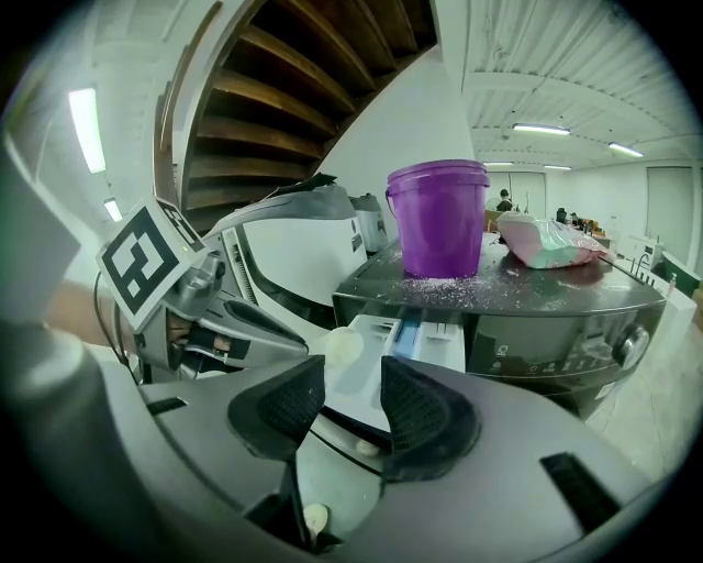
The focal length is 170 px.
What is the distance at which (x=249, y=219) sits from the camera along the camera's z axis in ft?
1.447

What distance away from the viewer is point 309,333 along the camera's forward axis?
0.512 metres

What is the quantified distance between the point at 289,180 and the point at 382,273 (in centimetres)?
174.2

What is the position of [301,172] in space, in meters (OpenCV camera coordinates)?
(-0.544, -1.098, 1.565)

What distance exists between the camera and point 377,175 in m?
1.391

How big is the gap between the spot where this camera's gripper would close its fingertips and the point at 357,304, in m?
0.138

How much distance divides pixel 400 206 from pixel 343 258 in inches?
12.66

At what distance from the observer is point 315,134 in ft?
4.034

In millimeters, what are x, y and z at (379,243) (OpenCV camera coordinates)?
(205, -245, 1254)

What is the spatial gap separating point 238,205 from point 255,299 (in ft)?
4.279

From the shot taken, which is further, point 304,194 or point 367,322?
point 304,194

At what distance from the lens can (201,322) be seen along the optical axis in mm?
90

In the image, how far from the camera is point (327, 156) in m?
1.466

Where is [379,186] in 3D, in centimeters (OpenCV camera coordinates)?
(24.8, -82.7, 143.0)

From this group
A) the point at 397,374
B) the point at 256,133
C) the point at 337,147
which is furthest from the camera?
the point at 337,147

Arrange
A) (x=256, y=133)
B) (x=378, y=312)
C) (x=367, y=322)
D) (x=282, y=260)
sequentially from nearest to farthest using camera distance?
1. (x=378, y=312)
2. (x=367, y=322)
3. (x=282, y=260)
4. (x=256, y=133)

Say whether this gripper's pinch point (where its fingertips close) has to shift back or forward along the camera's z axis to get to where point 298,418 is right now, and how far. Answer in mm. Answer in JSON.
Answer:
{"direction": "back", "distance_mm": 39}

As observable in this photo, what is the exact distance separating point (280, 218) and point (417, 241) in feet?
1.209

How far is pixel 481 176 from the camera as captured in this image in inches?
6.75

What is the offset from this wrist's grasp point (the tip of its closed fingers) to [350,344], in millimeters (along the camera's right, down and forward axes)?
(5, 26, 76)

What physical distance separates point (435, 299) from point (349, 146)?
5.617 ft

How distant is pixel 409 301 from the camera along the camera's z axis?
0.196 metres

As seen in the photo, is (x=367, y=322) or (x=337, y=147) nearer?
(x=367, y=322)

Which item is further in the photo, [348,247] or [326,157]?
[326,157]

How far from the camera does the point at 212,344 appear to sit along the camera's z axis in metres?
0.098

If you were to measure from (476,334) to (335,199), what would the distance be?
1.787 ft

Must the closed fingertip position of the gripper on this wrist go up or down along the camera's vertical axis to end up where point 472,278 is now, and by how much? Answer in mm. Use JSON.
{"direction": "up", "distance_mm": 48}
